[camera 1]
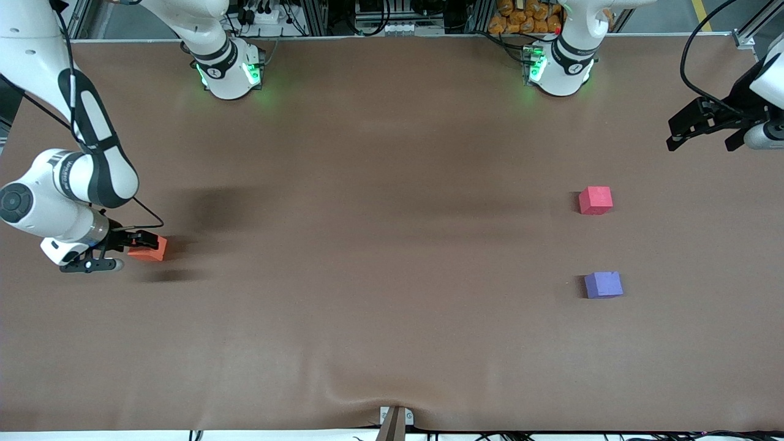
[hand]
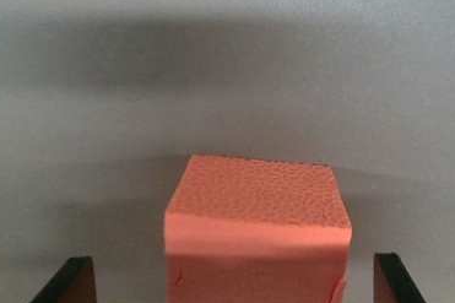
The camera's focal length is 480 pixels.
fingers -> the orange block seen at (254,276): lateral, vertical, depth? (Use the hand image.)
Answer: right by 0.7 cm, down by 0.0 cm, back by 0.8 cm
